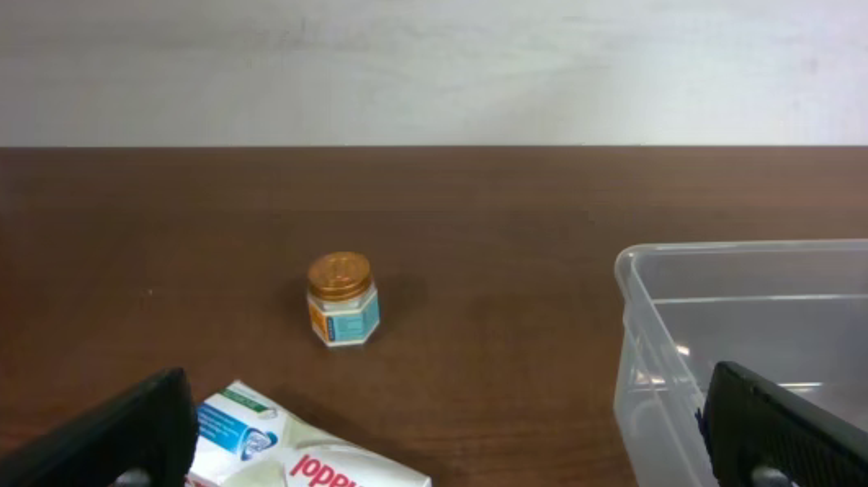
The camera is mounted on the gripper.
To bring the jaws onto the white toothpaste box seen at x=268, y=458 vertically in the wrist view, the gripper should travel 13.5 centimetres down.
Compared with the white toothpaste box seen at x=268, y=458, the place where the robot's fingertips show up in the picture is higher.
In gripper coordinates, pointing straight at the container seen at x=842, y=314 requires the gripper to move down.
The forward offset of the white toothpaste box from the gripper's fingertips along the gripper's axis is 9.3 centimetres.
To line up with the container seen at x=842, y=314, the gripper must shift right.
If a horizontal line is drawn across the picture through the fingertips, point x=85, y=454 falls below it.
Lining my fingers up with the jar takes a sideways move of 6.8 centimetres to the left.
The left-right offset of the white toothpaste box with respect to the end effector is 8.3 centimetres to the left.
